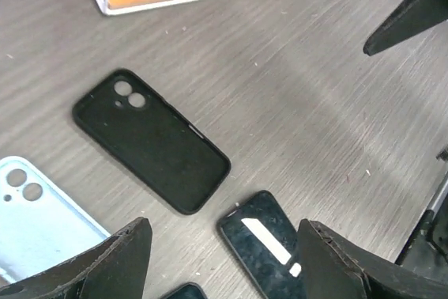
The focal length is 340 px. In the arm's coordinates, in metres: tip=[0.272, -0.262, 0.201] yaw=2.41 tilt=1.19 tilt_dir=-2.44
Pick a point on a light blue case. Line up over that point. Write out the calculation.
Light blue case: at (20, 220)
Spot straight below the gripper: (163, 258)
Gap right in the image ~ -0.120 m
Gap up in the image ~ 0.027 m
Image right, in the arm's axes = (cos(yaw), sin(yaw)) = (cos(2.41), sin(2.41)) = (-0.744, 0.668)
Image up, in the arm's axes = (-sin(yaw), cos(yaw)) = (-0.668, -0.744)
Move = gap right * image right + gap up * image up = -0.120 * (-0.744, 0.668) + 0.027 * (-0.668, -0.744) = (0.071, -0.100) m
Target = tip + move = (0.272, -0.262) + (0.071, -0.100) = (0.343, -0.362) m
Distance to move = sqrt(0.071**2 + (-0.100)**2) = 0.123 m
Lined up before the move (within 0.02 m)? 0.123 >= 0.02, so no
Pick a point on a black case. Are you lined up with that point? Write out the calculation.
Black case: at (151, 141)
Spot straight below the gripper: (163, 258)
Gap right in the image ~ -0.019 m
Gap up in the image ~ 0.112 m
Image right, in the arm's axes = (cos(yaw), sin(yaw)) = (cos(2.41), sin(2.41)) = (-0.744, 0.668)
Image up, in the arm's axes = (-sin(yaw), cos(yaw)) = (-0.668, -0.744)
Move = gap right * image right + gap up * image up = -0.019 * (-0.744, 0.668) + 0.112 * (-0.668, -0.744) = (-0.061, -0.096) m
Target = tip + move = (0.272, -0.262) + (-0.061, -0.096) = (0.211, -0.358) m
Distance to move = sqrt((-0.061)**2 + (-0.096)**2) = 0.114 m
Lined up (within 0.02 m)? 0.114 >= 0.02, so no
